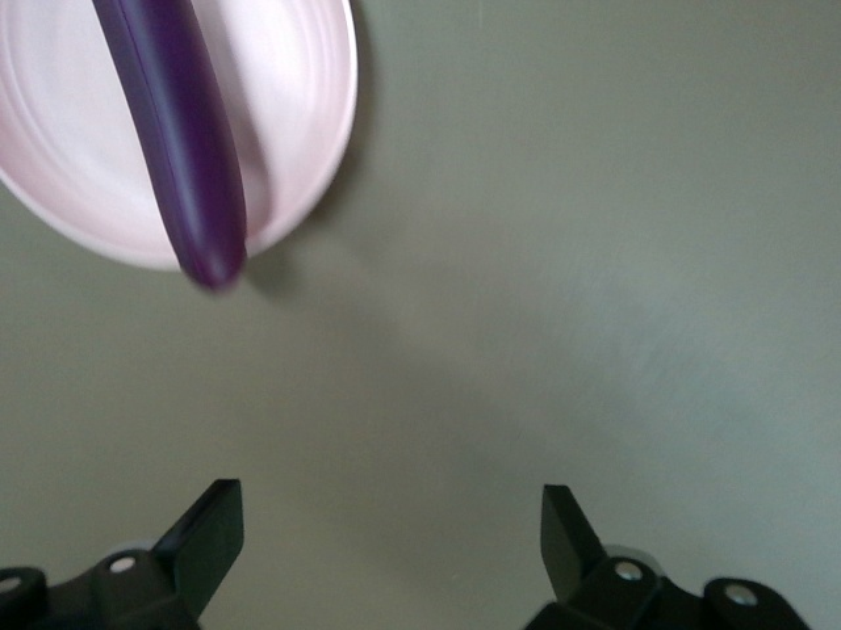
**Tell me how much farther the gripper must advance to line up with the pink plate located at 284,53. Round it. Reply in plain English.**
The approach-axis offset between the TCP and the pink plate located at 284,53 is 10 cm.

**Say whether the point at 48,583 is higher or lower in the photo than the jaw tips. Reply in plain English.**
In the photo, the point at 48,583 appears lower than the jaw tips.

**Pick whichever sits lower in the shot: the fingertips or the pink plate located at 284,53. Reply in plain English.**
The fingertips are lower in the shot.

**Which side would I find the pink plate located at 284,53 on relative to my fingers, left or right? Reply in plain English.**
In the photo, the pink plate located at 284,53 is found to the left of the gripper.

